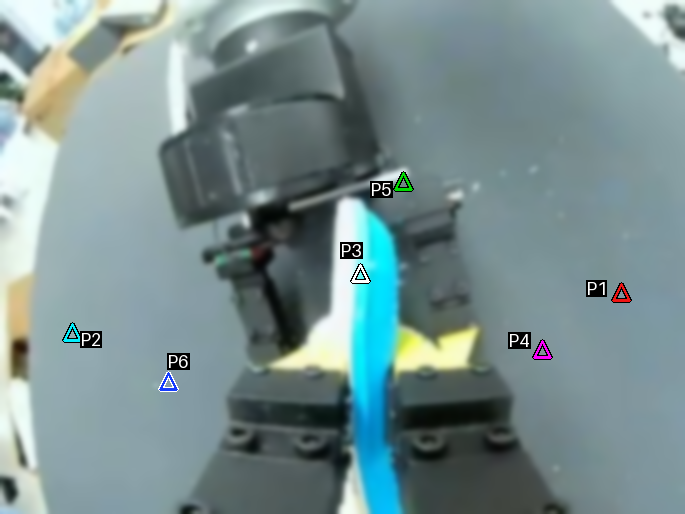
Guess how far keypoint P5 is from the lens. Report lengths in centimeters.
about 15.9 centimeters
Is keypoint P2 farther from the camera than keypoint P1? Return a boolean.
true
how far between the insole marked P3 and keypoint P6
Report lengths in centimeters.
about 23.8 centimeters
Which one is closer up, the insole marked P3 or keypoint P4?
the insole marked P3
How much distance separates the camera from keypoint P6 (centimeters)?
about 27.1 centimeters
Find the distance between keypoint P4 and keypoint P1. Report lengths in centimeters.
about 5.6 centimeters
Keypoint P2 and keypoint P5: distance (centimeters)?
about 36.3 centimeters
